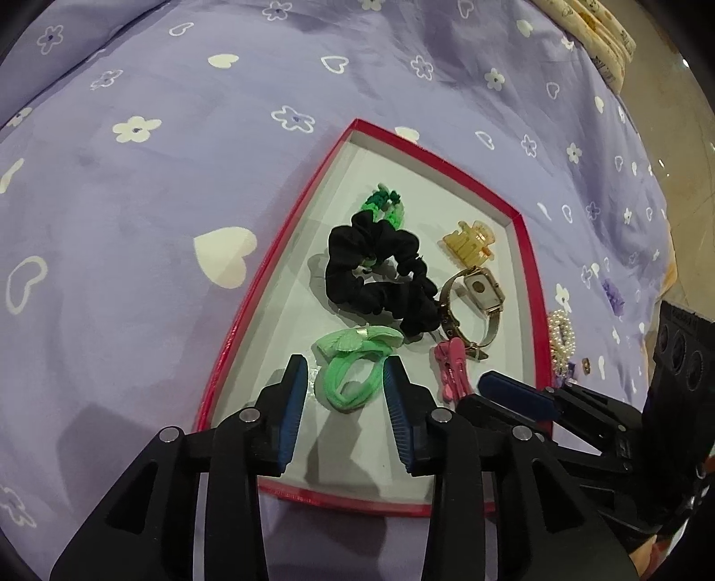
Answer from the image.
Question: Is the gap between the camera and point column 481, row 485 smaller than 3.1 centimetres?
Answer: No

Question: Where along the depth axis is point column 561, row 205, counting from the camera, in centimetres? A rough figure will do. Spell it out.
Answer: Thirty-nine centimetres

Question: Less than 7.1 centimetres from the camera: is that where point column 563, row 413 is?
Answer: No

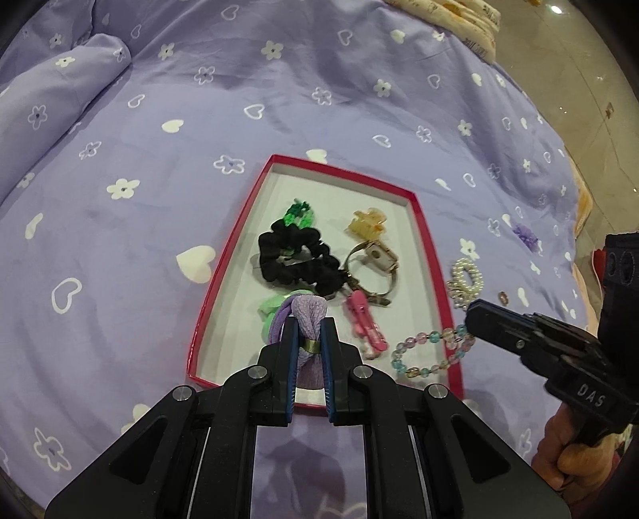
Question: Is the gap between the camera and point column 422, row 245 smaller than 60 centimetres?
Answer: Yes

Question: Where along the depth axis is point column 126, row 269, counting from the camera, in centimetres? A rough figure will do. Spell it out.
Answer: Eighteen centimetres

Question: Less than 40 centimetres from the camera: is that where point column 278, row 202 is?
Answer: Yes

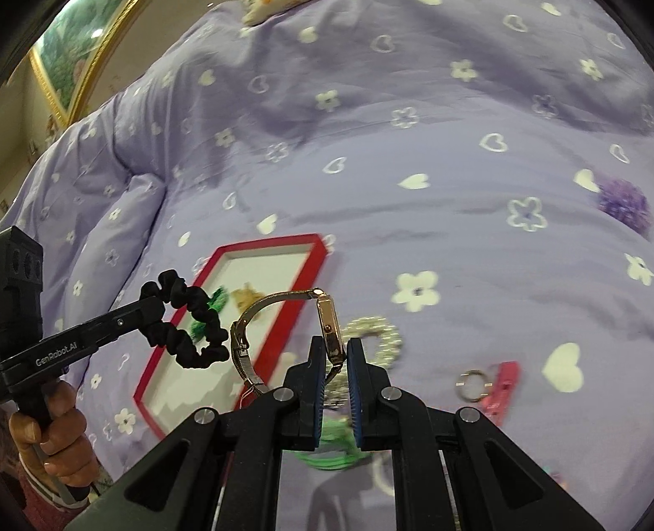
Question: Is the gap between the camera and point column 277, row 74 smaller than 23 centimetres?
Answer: No

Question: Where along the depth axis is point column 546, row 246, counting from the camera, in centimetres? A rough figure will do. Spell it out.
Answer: Seventeen centimetres

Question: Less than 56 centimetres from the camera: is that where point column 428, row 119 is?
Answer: Yes

